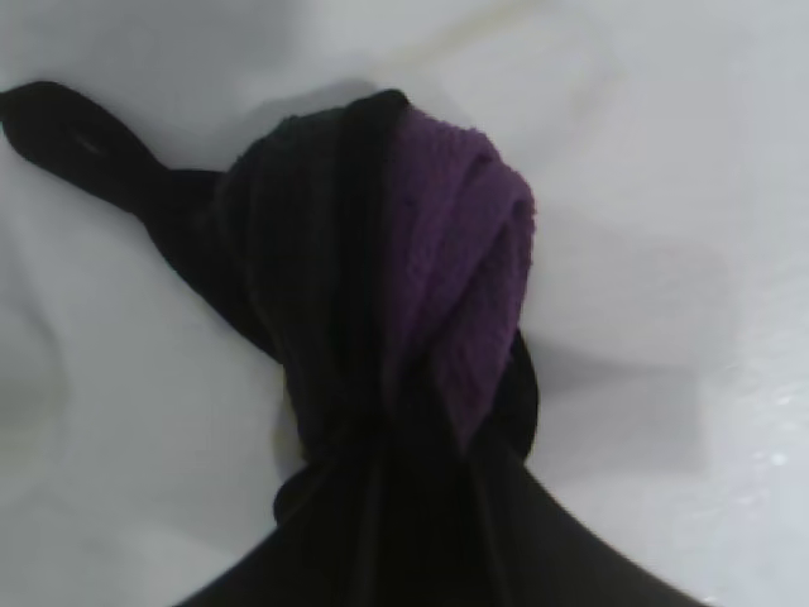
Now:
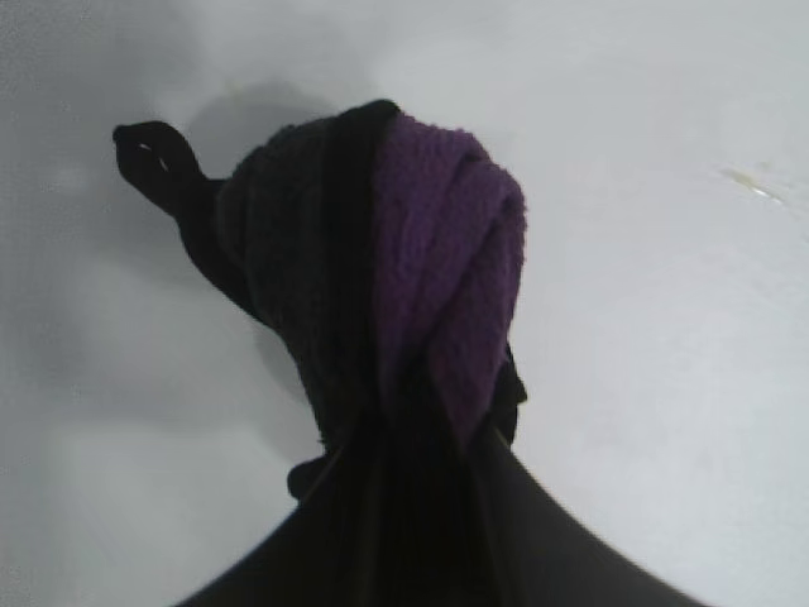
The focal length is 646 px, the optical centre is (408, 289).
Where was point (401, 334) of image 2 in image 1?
moved
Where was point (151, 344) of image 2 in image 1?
[691, 443]
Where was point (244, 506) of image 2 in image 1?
out of view
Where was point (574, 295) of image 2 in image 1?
out of view
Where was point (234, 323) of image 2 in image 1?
out of view
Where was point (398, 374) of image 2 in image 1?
moved
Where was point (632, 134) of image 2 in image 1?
out of view
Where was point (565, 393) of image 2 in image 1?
out of view
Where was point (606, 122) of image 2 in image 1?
out of view
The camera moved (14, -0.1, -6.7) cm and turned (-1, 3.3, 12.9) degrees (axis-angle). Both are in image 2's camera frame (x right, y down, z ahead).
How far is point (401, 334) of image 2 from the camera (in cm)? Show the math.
In image 1: it moved, so can't triangulate
Depth by eye: about 10.2 cm
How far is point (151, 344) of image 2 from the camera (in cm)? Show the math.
In image 1: (691, 443)
Lens distortion: small
With the camera's turn undone = (691, 443) rotated by (1, -3.3, -12.9) degrees = (672, 367)
Shift in x = 672 - 151 = 521 px
Pixels from centre = 672 - 408 = 264 px
Depth = (focal length * move right - pixels from centre * move ahead) / shift = (646 * 14 - 264 * (-6.7)) / 521 = (9044 - (-1768.8)) / 521 = 10812.8 / 521 = 20.8 cm
